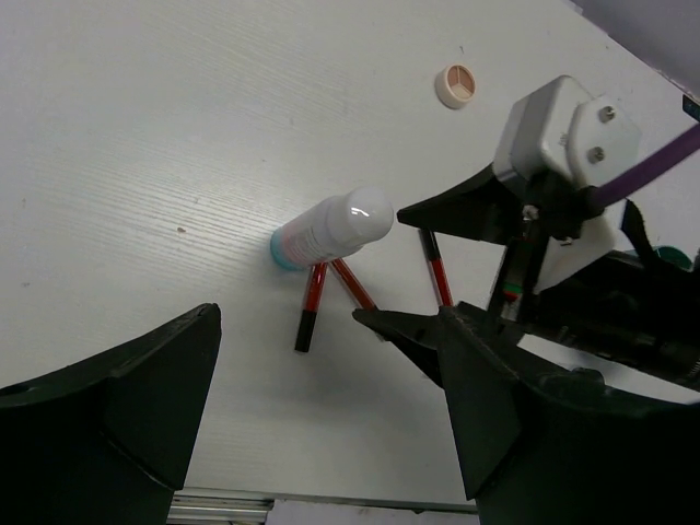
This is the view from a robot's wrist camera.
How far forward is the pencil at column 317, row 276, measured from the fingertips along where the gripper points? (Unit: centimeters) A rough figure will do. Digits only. 17
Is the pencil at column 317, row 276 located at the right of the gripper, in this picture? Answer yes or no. no
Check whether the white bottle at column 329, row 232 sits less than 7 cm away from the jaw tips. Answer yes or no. no
